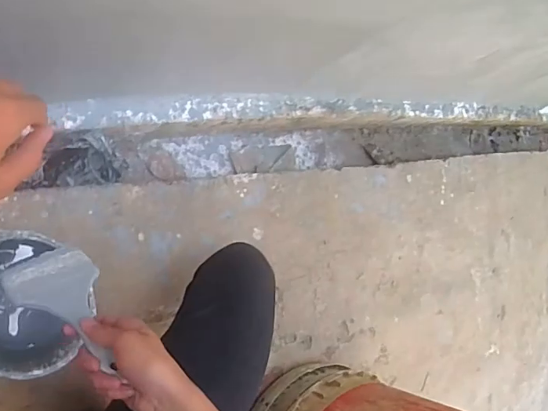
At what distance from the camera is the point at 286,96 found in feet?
3.21

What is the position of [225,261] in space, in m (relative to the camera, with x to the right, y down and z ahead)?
(-0.069, 0.079, 0.684)

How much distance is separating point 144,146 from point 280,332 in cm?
45.2

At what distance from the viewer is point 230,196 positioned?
88.5 cm

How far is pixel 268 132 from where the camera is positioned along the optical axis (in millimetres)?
1090

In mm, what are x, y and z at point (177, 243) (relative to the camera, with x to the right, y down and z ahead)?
(-167, 65, 817)

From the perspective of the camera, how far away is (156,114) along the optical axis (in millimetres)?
828

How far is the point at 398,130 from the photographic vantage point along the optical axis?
1.36 metres

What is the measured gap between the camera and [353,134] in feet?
4.10

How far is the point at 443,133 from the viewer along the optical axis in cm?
148.4

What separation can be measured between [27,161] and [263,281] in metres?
0.47

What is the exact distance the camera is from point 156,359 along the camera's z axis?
1.248ft

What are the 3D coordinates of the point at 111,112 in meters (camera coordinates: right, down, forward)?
(-0.272, -0.161, 0.777)

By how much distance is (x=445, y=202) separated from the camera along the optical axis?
4.045 feet
